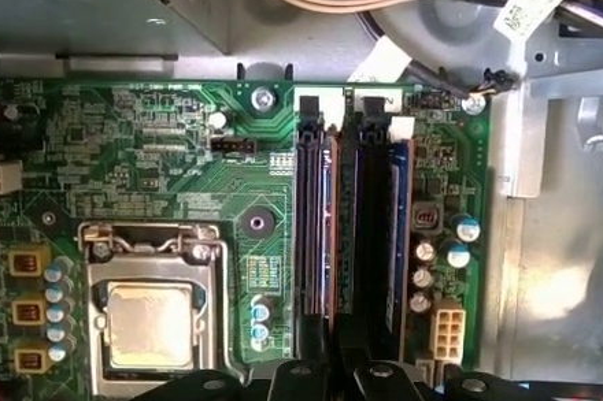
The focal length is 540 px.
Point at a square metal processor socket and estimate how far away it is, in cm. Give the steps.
Location: (148, 312)
Endpoints: (108, 326), (192, 326)
Size in the image = 192 − 108 = 84 px
True size ≈ 3.0 cm
Distance from the camera = focal length × true size / size in the image = 540 × 3.0 / 84 = 19.3 cm
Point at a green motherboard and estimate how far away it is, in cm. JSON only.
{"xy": [78, 242], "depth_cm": 19.2}
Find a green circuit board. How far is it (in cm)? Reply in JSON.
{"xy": [140, 153], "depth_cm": 19.0}
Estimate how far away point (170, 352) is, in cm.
19.6
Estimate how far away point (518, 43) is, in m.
0.190
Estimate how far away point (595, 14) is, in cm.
16.6
